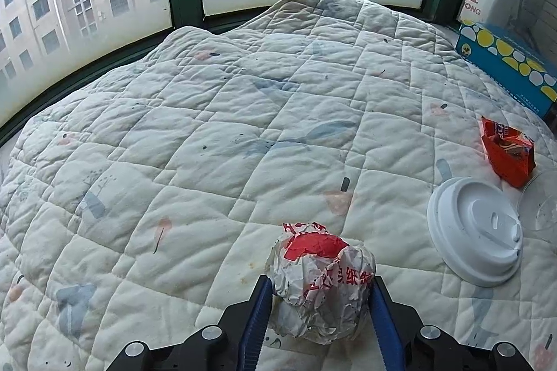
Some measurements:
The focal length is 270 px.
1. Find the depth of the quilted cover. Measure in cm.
approx. 19.4 centimetres
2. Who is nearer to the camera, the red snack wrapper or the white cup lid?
the white cup lid
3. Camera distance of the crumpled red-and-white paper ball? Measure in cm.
approx. 9.8 centimetres
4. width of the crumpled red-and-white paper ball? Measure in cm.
approx. 4.7 centimetres
